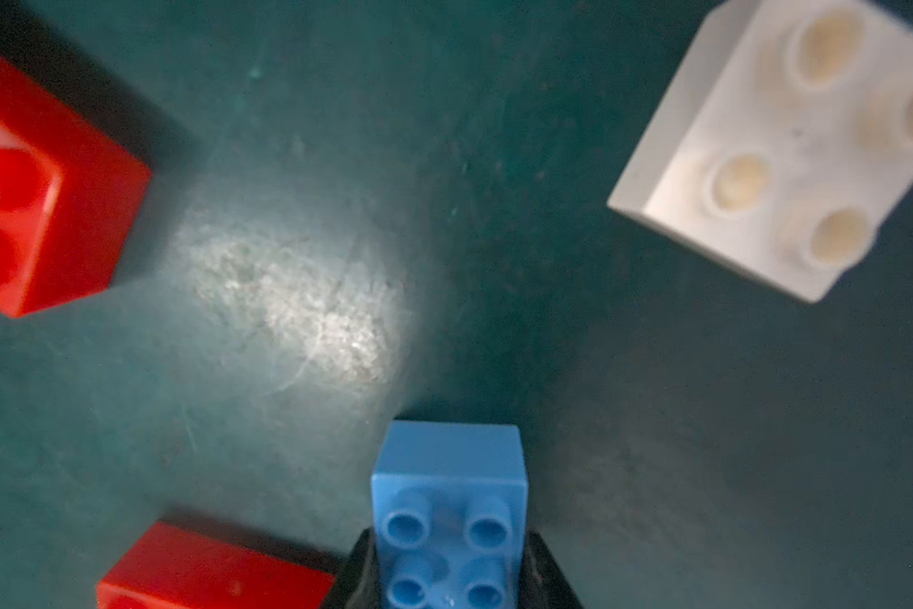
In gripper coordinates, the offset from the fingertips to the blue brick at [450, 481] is 0.1 centimetres left, 2.9 centimetres up and 0.5 centimetres back.
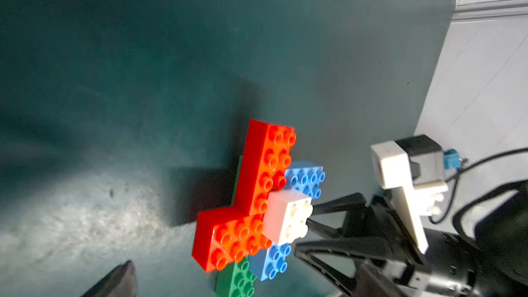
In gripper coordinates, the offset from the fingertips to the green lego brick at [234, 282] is 1.1 centimetres left, 9.4 centimetres down and 6.6 centimetres forward.
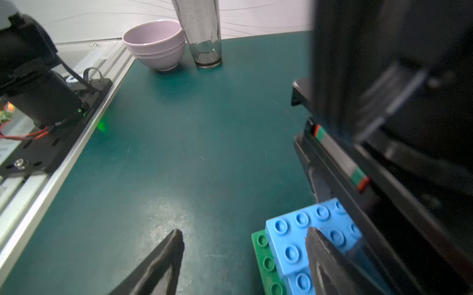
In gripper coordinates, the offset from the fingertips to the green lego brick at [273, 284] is 2.1 centimetres right, 5.0 centimetres down and 0.4 centimetres forward.
